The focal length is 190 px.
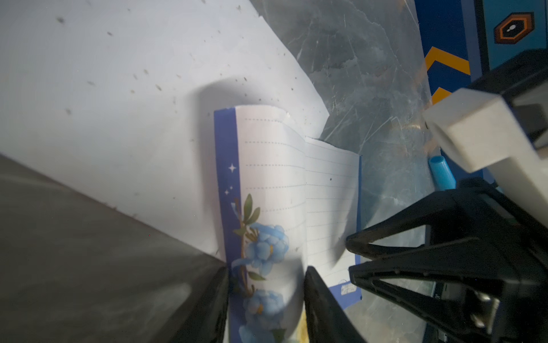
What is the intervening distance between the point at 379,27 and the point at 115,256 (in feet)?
1.053

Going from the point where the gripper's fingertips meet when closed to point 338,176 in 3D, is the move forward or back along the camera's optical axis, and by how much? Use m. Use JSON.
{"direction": "forward", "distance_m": 0.069}

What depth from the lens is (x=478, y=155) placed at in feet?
0.282

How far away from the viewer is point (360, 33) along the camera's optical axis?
203 mm

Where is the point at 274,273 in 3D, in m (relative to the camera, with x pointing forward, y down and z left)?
(0.085, 0.044, -0.003)

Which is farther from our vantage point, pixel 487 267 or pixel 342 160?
pixel 342 160

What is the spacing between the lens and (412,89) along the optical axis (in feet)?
1.008

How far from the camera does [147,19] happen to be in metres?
0.079

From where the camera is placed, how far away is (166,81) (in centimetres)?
8.2

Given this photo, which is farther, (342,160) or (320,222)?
(342,160)

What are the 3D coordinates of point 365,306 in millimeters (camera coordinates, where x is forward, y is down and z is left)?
(185, 125, -94)

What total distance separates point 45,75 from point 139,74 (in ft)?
0.086

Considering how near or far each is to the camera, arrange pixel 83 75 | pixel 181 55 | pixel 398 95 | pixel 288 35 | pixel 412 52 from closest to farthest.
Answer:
pixel 83 75 → pixel 181 55 → pixel 288 35 → pixel 398 95 → pixel 412 52

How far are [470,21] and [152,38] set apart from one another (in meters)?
0.554

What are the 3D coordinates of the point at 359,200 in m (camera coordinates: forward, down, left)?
(0.186, 0.029, -0.089)

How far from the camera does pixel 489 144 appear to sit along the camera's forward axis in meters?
0.084

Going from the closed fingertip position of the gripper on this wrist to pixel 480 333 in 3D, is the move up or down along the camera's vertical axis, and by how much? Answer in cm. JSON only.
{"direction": "down", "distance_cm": 4.5}

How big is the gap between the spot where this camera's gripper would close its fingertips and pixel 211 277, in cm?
2.8

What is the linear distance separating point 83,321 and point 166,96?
0.082m

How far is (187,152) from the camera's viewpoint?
8.8 centimetres

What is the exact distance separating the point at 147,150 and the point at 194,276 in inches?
2.22

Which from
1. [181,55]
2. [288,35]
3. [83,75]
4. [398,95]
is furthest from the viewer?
[398,95]

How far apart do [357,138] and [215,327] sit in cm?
18.0

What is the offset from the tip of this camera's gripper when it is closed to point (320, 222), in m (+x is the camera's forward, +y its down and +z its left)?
(0.052, -0.012, -0.040)

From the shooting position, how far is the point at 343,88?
0.177 meters

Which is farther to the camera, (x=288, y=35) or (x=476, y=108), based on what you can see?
(x=288, y=35)

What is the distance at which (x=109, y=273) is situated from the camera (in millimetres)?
70
